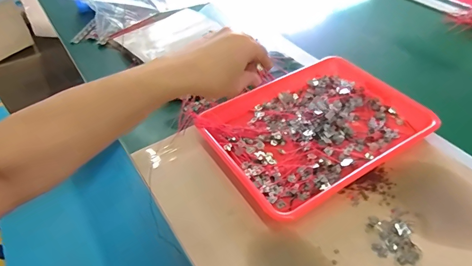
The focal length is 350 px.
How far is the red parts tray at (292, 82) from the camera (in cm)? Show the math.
Edge pixels: (229, 180), (384, 82)
True size ≈ 30.7 cm
Apparent size = √((384 - 229)² + (180 - 82)²) = 183 px
Depth = focal length × true size / apparent size = 350 × 30.7 / 183 = 58.7 cm
